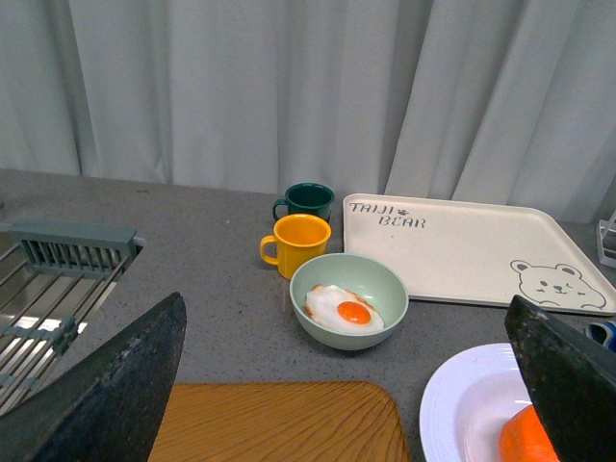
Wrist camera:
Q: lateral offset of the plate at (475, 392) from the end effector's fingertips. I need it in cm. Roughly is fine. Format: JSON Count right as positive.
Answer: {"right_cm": 16}
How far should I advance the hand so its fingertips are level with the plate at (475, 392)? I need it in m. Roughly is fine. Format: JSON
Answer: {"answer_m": 0.17}
